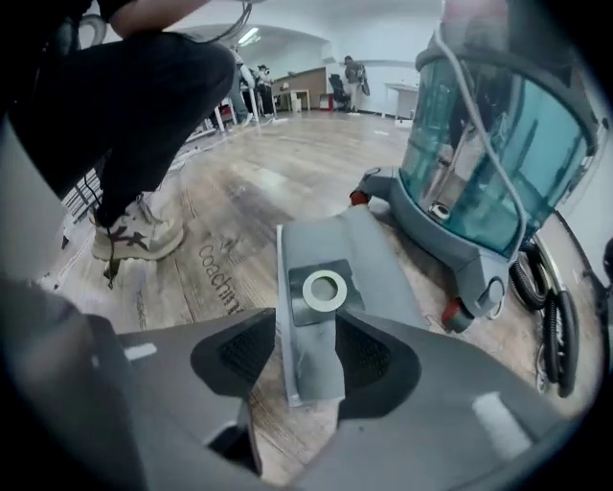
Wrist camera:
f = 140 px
the darker stiff-looking collar at column 320, row 292 depth from viewpoint = 212mm
pixel column 433, row 198 depth from viewpoint = 174mm
pixel column 179, row 247 depth from viewpoint = 295mm
pixel column 389, row 233 depth from viewpoint = 282mm
